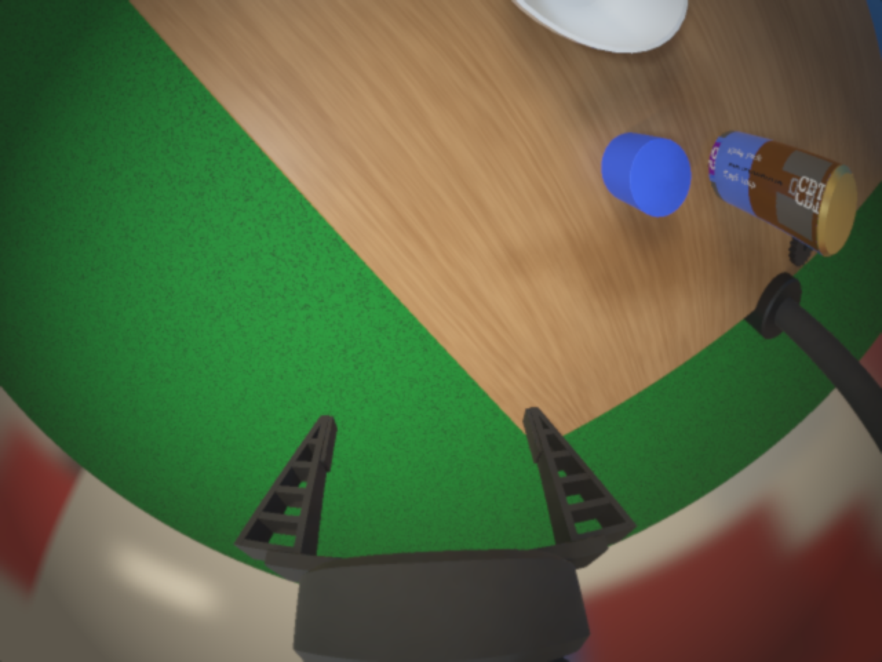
The remaining forward travel before the fingers are even with the cylinder at (x=647, y=173) is 4 in.
The can at (x=780, y=191) sits 10 in from the gripper's fingertips.
Counting only the direction the gripper points, the spot at pixel (x=666, y=65) is ahead of the jaw tips by 6 in.
Looking down the gripper's axis, the fingertips are behind the spot at pixel (x=568, y=58) by 5 in.
